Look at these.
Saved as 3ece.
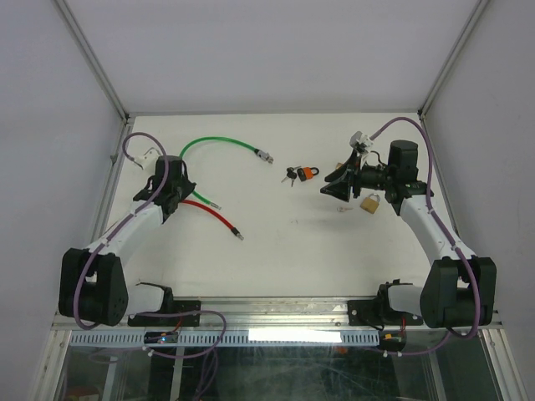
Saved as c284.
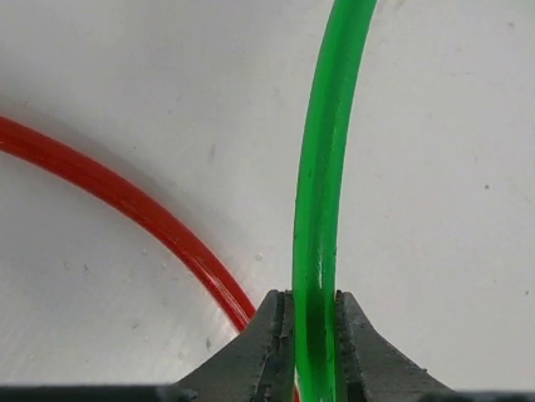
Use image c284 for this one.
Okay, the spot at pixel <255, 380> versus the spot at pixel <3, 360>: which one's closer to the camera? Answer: The spot at pixel <255, 380>.
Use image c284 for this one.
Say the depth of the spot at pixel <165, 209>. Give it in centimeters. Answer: ~22.6 cm.
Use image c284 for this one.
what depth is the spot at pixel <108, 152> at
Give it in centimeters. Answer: ~22.2 cm.
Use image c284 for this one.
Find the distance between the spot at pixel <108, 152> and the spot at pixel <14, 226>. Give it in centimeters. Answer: ~4.8 cm.
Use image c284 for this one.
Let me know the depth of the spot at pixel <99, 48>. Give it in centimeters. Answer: ~22.1 cm.
